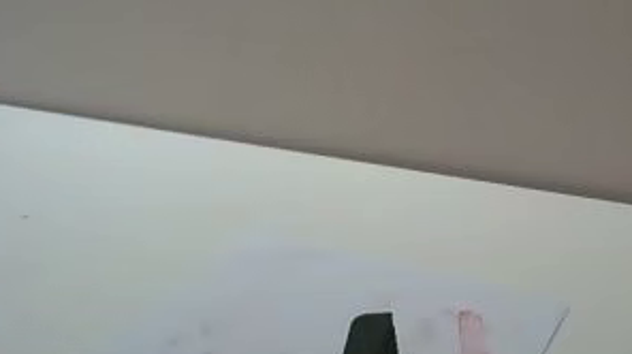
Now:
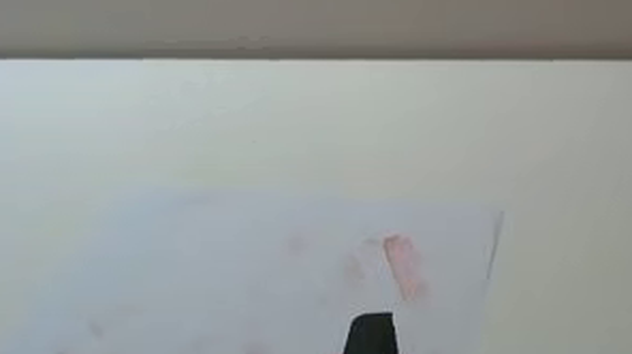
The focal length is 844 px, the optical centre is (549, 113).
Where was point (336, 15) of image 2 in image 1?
[462, 138]
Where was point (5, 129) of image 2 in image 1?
[177, 181]
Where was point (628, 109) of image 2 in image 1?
out of view
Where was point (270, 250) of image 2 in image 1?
[361, 302]
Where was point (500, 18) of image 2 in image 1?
[600, 160]
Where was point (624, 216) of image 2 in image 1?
out of view
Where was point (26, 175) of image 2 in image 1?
[184, 215]
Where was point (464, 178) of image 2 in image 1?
[540, 279]
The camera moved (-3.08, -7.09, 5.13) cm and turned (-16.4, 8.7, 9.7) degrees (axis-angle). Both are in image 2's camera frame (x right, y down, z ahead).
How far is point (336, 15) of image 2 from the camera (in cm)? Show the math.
Match in image 1: (462, 138)
Lens distortion: small
With the camera's turn undone = (462, 138) rotated by (16.4, -8.7, -9.7) degrees = (309, -84)
Shift in y = -84 - 15 = -99 px
Pixels from centre = -84 - 113 = -197 px
Depth = (focal length * move down - pixels from centre * move ahead) / shift = (844 * (-7.09) - (-197) * 5.13) / (-99) = (-5983.96 - (-1010.61)) / (-99) = -4973.35 / (-99) = 50.2 cm
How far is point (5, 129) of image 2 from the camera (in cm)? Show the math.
Match in image 1: (177, 181)
Lens distortion: too large to triangulate
Depth ≈ 47.8 cm
